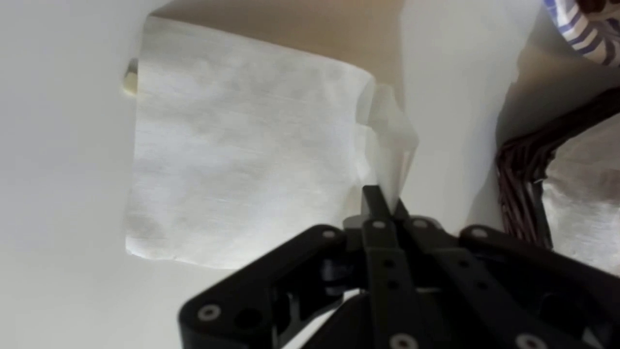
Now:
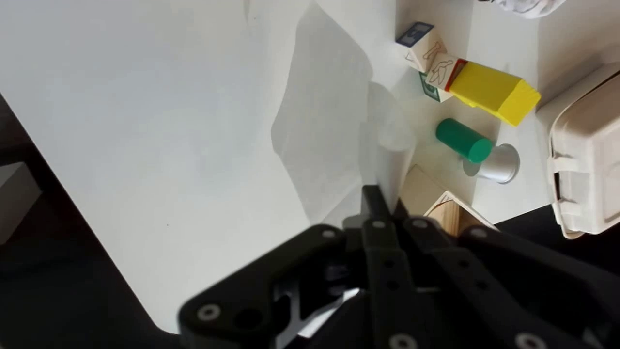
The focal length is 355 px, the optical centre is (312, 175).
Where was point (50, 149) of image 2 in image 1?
out of view
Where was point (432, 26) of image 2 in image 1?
hidden
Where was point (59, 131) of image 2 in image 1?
out of view
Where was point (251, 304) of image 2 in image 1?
on the gripper
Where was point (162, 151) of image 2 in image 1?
out of view
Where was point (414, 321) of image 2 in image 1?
on the gripper
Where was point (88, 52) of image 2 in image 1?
out of view
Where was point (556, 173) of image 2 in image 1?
out of view
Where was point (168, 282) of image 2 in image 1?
out of view
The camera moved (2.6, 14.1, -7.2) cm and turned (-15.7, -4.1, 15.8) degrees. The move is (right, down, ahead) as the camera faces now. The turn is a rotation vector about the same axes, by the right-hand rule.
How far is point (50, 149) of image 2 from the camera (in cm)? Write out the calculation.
In image 1: out of view, so can't triangulate
Depth by eye ~ 30.7 cm
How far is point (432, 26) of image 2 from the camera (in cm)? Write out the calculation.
In image 1: hidden, so can't triangulate
Depth by eye ~ 32.2 cm
